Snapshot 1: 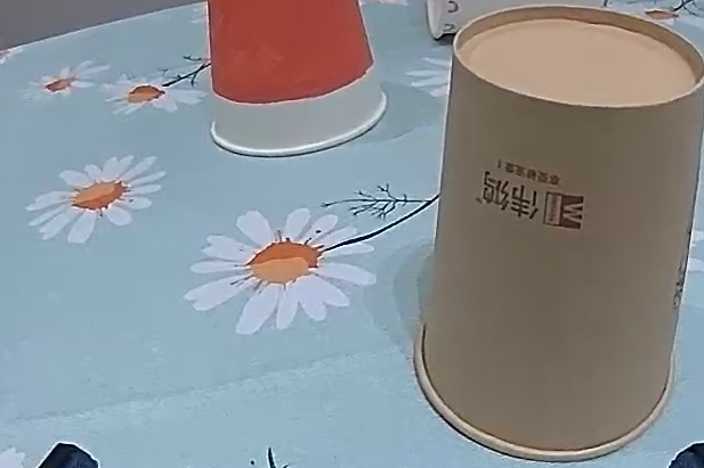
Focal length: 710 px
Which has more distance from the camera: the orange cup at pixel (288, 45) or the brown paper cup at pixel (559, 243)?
The orange cup.
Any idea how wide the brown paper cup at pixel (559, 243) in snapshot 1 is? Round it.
Roughly 5 centimetres.
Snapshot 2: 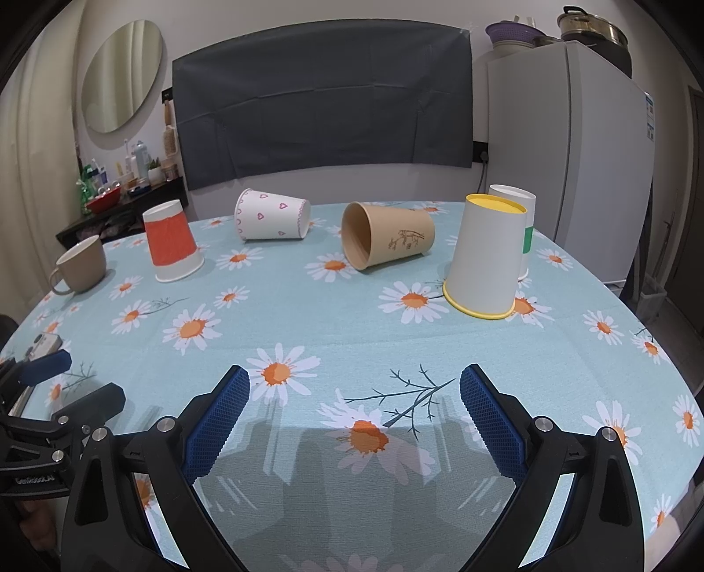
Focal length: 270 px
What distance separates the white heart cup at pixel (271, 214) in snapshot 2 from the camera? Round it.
Roughly 33 centimetres.
